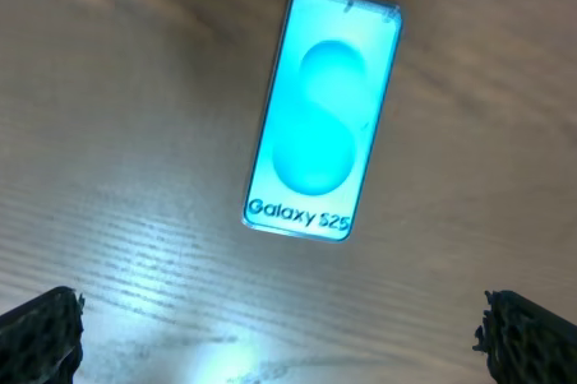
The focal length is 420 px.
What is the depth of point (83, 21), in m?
0.23
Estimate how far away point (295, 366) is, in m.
0.28
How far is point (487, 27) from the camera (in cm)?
26.5
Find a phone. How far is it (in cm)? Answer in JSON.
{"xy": [342, 27], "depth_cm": 24.3}
